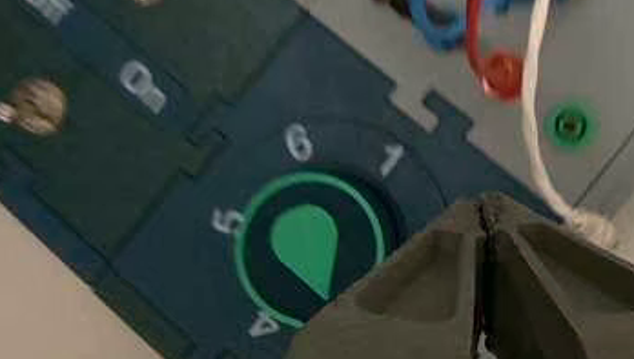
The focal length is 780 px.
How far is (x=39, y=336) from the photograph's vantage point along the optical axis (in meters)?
0.363

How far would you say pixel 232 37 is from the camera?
0.241 meters

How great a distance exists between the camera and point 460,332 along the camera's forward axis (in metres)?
0.085

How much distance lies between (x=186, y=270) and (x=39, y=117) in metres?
0.068

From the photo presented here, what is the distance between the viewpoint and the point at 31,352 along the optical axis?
1.197 feet

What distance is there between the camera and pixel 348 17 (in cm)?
23.0

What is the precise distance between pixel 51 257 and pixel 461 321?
0.989 ft

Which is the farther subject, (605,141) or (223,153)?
(223,153)

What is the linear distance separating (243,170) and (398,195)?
0.048 metres

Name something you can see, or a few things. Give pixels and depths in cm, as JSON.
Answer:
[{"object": "knob", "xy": [308, 248], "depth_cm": 21.7}]

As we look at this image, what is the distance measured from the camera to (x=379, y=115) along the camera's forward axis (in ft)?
0.752

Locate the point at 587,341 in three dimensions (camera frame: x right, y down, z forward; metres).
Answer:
(0.028, 0.017, 0.080)

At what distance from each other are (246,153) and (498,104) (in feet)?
0.253

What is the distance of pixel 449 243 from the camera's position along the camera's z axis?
0.111 m

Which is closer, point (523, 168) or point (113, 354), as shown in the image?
point (523, 168)

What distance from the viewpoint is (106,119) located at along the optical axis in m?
0.254

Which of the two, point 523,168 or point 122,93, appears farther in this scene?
point 122,93

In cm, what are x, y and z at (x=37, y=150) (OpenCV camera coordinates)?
(-8.7, -1.0, 26.1)
